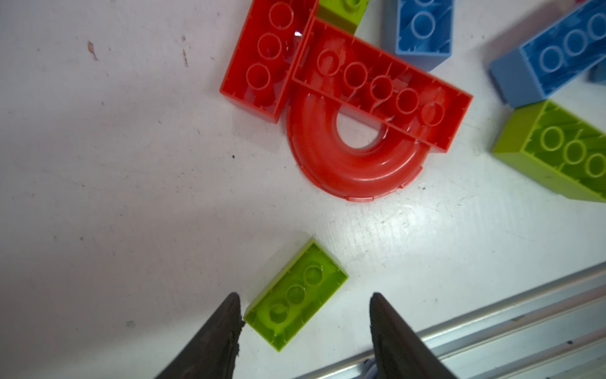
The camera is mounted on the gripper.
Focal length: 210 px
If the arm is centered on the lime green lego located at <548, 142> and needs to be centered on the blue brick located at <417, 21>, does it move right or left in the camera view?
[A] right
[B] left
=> B
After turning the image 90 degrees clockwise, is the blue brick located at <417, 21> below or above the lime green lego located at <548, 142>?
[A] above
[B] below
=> A
